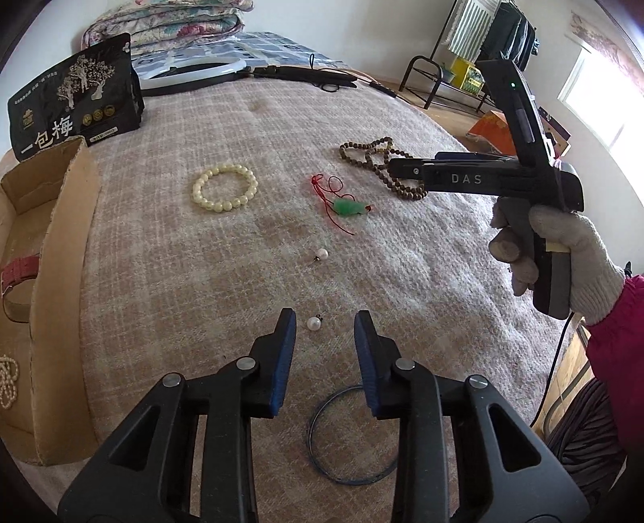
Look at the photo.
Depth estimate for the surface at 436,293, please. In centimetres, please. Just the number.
19.3
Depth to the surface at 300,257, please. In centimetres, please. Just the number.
18.3
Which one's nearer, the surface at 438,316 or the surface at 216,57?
surface at 438,316
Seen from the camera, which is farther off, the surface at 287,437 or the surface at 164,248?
surface at 164,248
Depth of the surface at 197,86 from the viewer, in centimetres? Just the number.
32.2
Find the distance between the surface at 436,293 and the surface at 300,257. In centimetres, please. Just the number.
11.7
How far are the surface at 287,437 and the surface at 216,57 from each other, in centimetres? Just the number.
72.0
